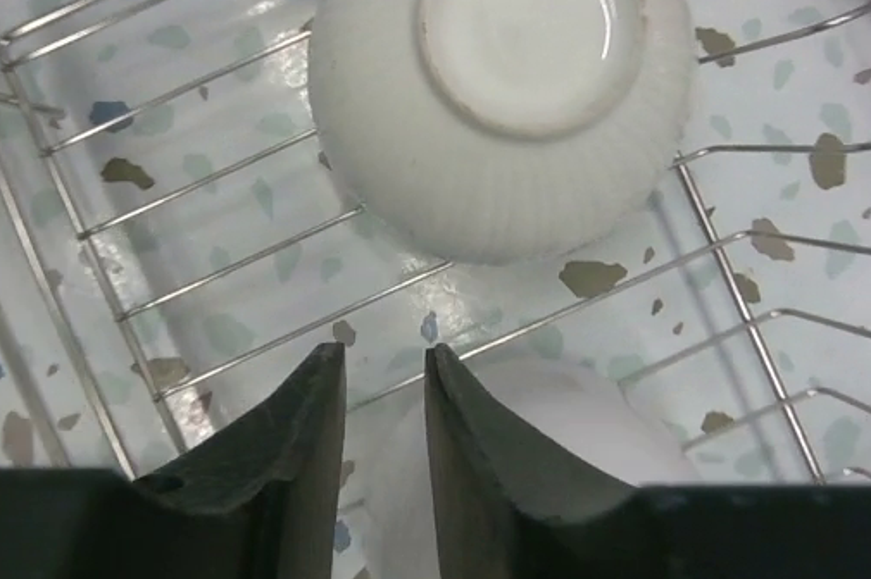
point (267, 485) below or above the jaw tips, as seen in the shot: below
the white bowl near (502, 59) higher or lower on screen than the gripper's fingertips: higher
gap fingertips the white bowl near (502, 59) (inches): 3.0
